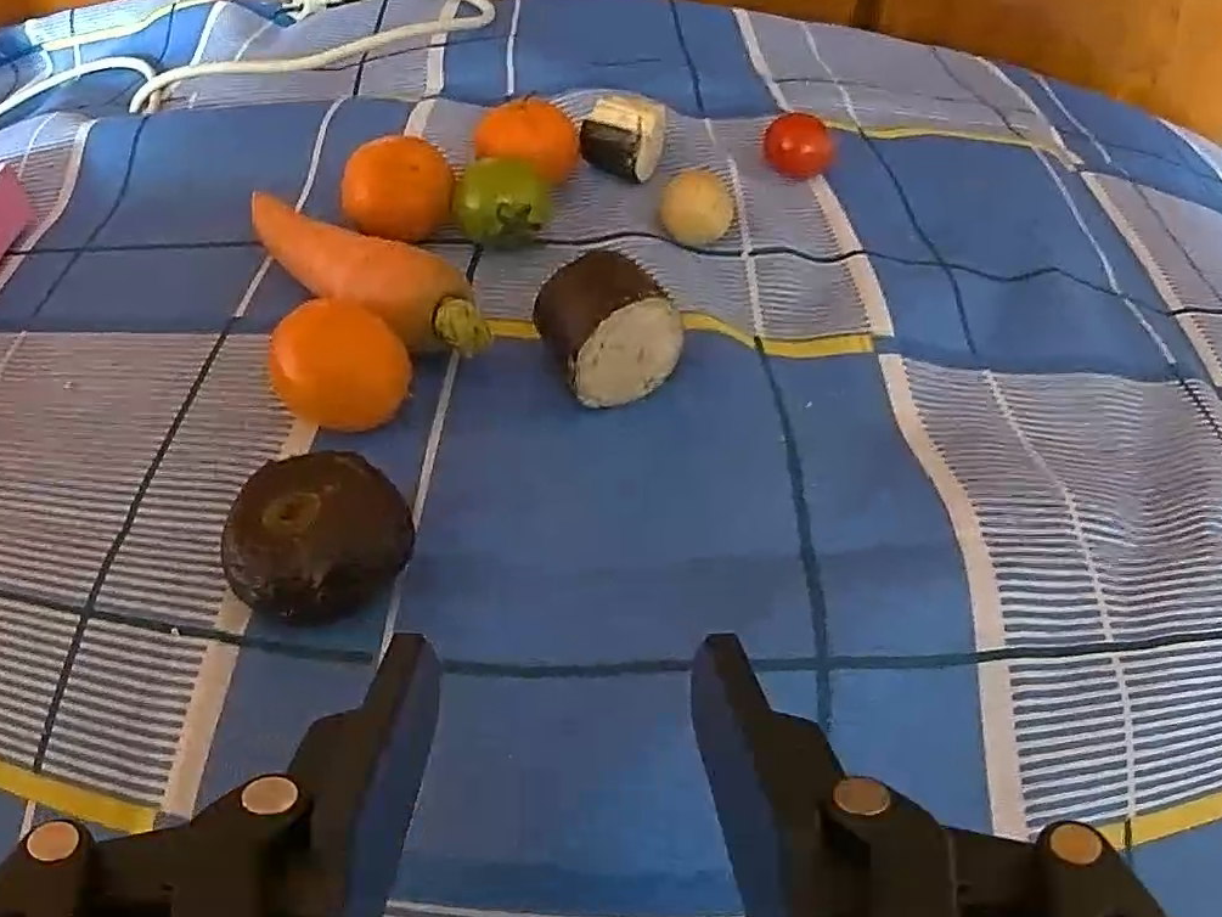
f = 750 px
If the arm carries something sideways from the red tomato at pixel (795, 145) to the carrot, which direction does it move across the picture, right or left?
Left
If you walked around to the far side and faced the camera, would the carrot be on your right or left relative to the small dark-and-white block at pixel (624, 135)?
Right
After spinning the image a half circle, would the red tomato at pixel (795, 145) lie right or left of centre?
Left
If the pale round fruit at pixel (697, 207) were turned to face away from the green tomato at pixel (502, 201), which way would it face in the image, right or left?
Right
